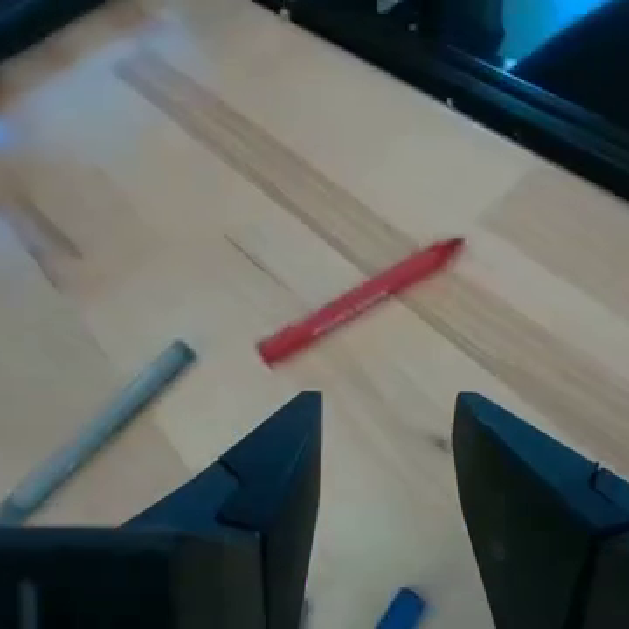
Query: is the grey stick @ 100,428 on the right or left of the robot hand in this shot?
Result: left
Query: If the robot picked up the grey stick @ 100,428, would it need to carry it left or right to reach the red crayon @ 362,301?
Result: right
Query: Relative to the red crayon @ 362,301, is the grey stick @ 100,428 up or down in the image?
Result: down
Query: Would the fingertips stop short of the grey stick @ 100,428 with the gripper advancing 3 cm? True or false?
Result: true
